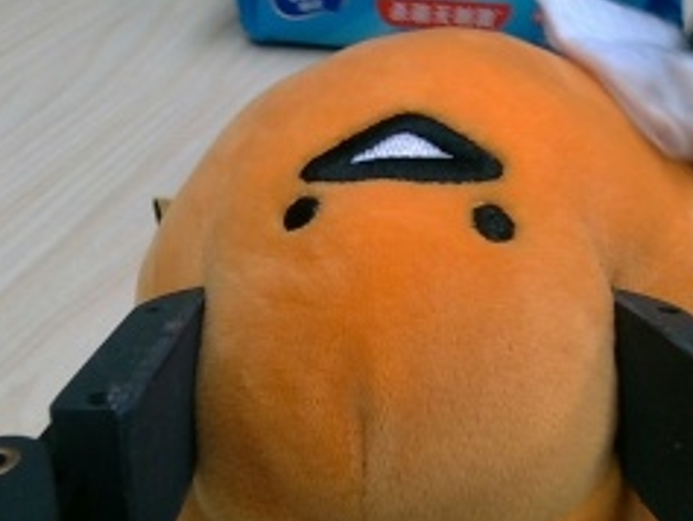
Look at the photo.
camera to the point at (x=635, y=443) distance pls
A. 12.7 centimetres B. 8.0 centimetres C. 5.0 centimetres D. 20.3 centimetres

B

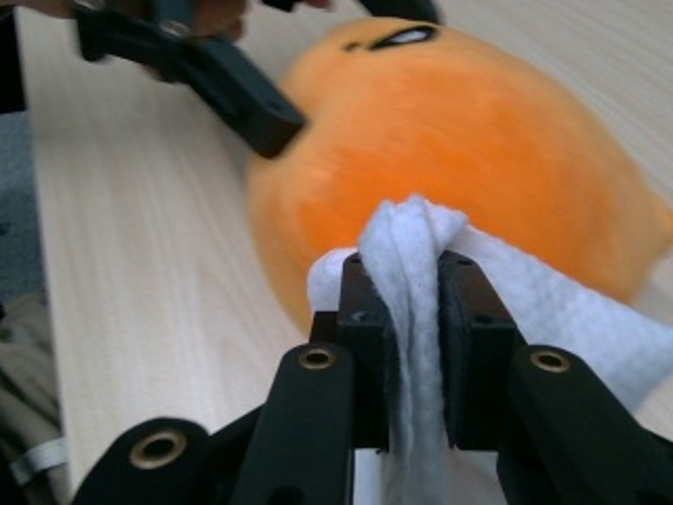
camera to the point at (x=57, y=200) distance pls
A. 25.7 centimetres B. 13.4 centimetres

A

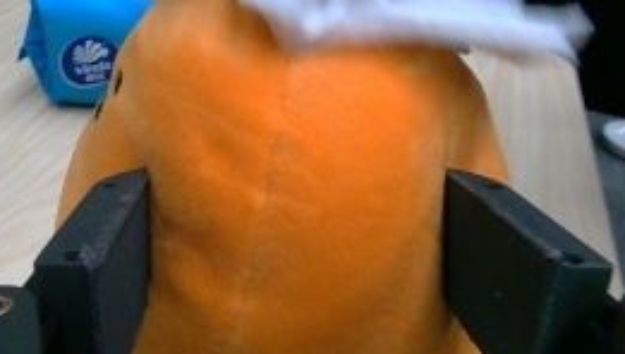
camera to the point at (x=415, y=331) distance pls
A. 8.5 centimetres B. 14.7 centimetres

A

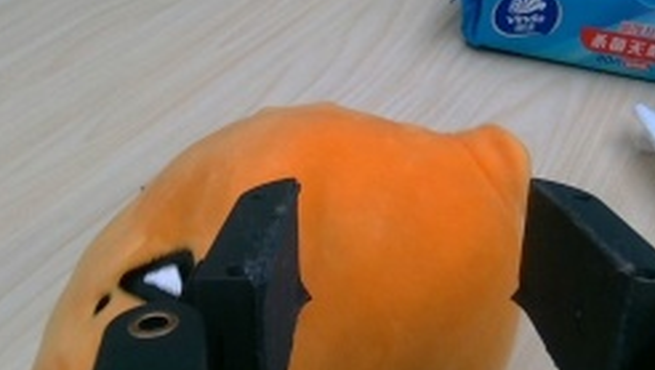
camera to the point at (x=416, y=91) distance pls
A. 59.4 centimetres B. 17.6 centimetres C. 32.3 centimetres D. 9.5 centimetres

C

